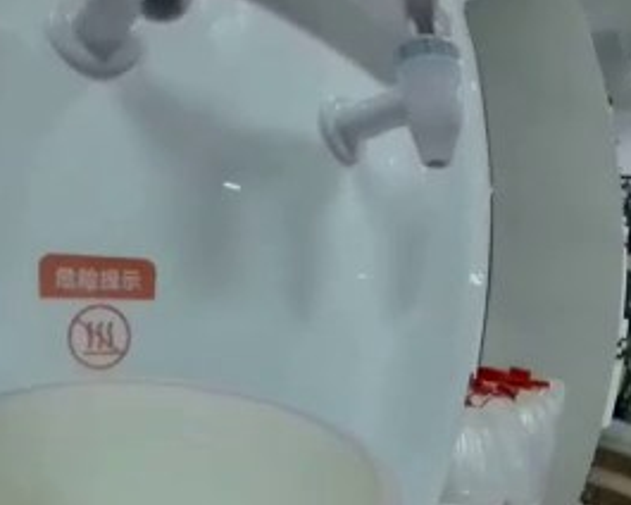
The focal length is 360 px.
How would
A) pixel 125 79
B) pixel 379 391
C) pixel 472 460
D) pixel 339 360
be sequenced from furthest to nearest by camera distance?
1. pixel 472 460
2. pixel 379 391
3. pixel 339 360
4. pixel 125 79

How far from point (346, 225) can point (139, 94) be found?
0.096m

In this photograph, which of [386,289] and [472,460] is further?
[472,460]

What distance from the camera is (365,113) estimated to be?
0.162m

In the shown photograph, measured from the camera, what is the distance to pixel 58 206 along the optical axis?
0.099m

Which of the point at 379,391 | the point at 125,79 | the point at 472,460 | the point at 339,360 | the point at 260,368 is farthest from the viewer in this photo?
the point at 472,460

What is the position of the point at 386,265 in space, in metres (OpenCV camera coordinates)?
(0.034, 0.006, 0.189)

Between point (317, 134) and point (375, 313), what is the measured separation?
0.082 metres

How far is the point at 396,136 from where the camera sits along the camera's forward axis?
0.664ft

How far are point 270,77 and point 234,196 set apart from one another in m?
0.056

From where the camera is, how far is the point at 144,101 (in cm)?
10.7

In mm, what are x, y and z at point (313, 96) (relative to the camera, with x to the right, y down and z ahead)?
(2, -66, 166)

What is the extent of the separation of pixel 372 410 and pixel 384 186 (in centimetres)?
10.6

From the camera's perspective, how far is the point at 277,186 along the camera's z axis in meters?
0.143

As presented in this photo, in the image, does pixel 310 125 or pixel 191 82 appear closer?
pixel 191 82

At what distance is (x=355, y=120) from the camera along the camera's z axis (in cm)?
16.5

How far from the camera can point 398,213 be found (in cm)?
19.9

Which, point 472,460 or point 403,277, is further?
point 472,460

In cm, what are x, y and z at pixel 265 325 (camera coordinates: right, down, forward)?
(-1.7, 2.5, 12.9)

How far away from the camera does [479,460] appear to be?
58.1cm

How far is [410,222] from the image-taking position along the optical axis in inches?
8.04

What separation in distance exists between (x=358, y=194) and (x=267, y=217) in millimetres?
55

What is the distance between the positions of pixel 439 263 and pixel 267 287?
112 mm
